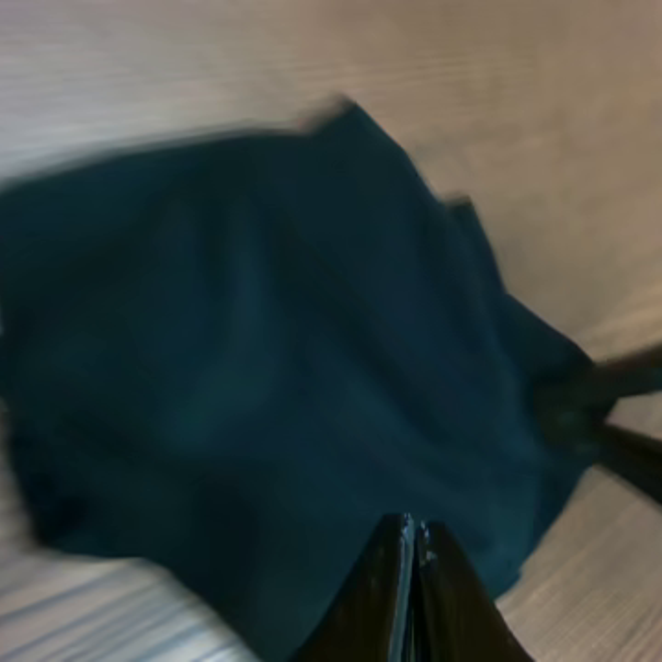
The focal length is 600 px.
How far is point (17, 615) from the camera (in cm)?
19.1
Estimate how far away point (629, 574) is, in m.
0.329
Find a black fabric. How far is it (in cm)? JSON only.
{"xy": [262, 361], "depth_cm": 23.6}
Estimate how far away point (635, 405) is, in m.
0.351
